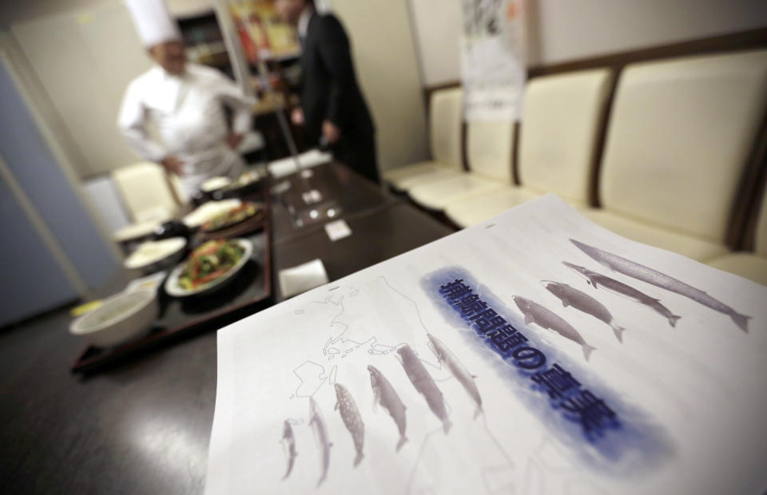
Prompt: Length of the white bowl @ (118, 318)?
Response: 15.3 cm

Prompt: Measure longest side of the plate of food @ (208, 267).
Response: 20.1 cm

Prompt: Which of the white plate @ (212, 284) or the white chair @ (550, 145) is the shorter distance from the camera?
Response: The white plate

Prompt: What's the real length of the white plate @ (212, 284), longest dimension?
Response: 18.1 cm

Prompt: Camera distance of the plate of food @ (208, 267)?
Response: 82.9 cm

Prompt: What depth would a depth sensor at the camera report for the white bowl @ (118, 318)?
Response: 66.8 cm

